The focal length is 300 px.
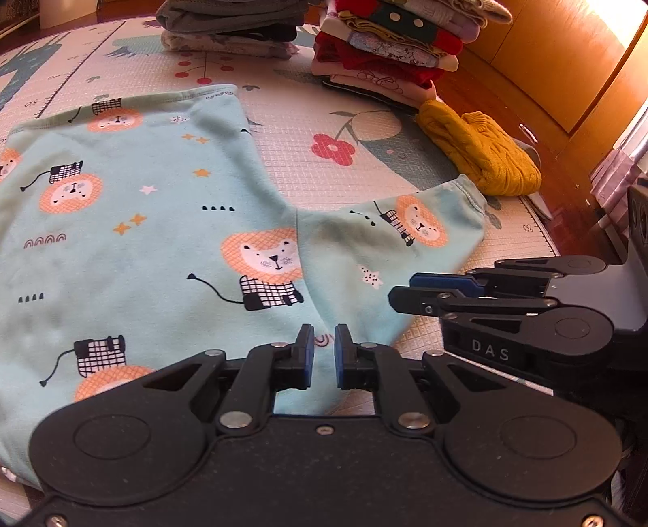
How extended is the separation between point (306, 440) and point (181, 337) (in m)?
0.146

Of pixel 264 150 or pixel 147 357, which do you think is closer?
pixel 147 357

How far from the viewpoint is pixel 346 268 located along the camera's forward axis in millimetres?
240

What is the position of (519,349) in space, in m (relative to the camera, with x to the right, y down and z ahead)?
(0.084, 0.038, 0.107)

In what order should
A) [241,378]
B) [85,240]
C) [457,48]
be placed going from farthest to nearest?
[457,48]
[85,240]
[241,378]

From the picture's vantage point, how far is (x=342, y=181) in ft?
1.025

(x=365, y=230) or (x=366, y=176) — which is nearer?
(x=365, y=230)

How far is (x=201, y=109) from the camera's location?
0.295 metres

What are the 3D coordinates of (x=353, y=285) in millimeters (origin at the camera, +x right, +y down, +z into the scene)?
(21, 19, 235)

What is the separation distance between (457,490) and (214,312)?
17.8 cm

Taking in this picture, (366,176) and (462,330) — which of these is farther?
(366,176)

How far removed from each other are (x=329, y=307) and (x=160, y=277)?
122 mm

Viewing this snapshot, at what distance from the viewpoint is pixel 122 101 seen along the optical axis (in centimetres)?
26.0

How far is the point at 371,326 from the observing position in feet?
0.723

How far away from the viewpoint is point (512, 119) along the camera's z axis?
0.887 m

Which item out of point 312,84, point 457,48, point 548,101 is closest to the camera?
point 457,48

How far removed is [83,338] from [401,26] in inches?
19.60

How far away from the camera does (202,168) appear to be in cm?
25.8

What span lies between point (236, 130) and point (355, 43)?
235 millimetres

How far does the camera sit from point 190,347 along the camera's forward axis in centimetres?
17.0

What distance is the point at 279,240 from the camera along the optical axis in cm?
23.6

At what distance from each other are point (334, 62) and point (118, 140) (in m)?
0.330

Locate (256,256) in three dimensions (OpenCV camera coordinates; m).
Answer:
(-0.052, -0.003, 0.223)
